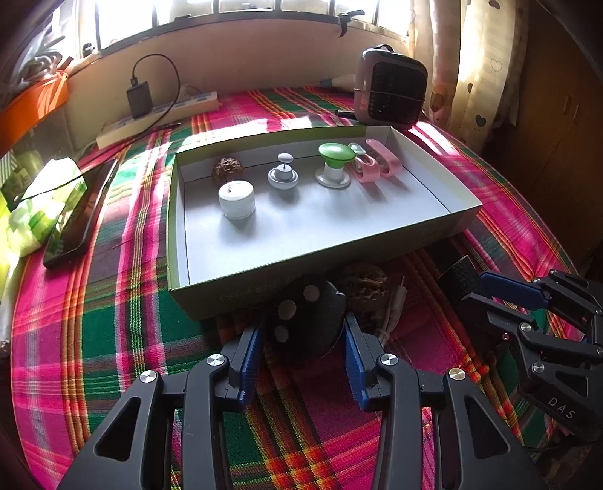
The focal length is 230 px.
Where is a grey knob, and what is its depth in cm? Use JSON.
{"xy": [282, 175], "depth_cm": 18.3}
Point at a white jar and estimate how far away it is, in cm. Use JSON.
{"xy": [237, 199], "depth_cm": 15.8}
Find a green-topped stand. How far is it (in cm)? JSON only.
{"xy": [333, 166], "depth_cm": 19.2}
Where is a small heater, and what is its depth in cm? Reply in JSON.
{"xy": [392, 90], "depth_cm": 26.0}
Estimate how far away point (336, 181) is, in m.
0.204
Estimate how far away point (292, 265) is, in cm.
11.3
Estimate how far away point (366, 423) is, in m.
0.095
